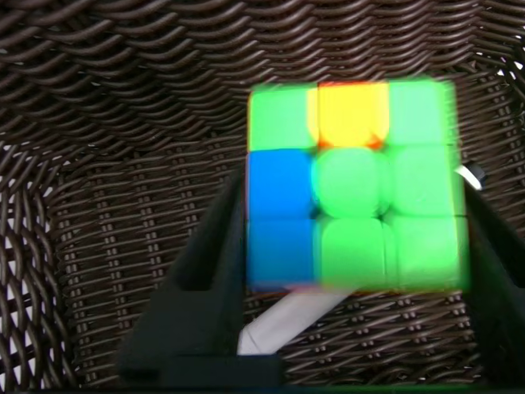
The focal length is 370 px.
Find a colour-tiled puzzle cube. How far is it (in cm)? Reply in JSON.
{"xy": [357, 216], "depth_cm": 9.7}
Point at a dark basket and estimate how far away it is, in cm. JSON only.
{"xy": [105, 70], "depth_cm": 12.9}
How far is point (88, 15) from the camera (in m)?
0.107
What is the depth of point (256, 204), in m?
0.100
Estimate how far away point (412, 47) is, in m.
0.161
